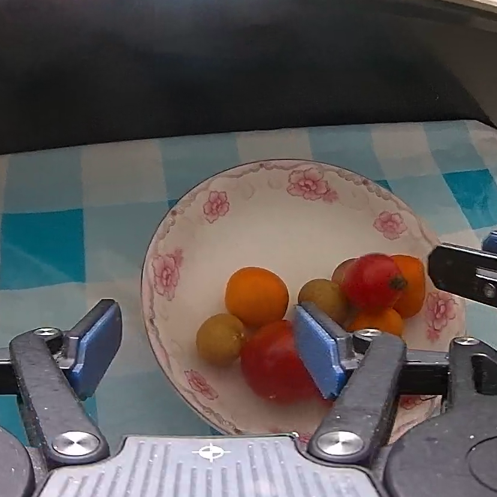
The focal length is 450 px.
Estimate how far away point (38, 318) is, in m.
0.239
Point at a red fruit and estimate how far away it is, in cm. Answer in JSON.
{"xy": [373, 283], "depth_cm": 21.5}
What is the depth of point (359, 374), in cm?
8.2
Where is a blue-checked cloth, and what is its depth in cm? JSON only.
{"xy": [43, 234], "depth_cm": 27.4}
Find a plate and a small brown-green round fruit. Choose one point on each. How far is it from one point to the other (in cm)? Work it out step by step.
Plate: at (293, 217), depth ~ 28.7 cm
Small brown-green round fruit: at (219, 340), depth ~ 21.3 cm
Gap in the image plane ~ 7.6 cm
Depth gap = 28.7 - 21.3 = 7.4 cm
Straight-line distance = sqrt(gap in the image plane**2 + depth gap**2) = sqrt(7.6**2 + 7.4**2) = 10.6 cm
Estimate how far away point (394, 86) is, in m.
0.327
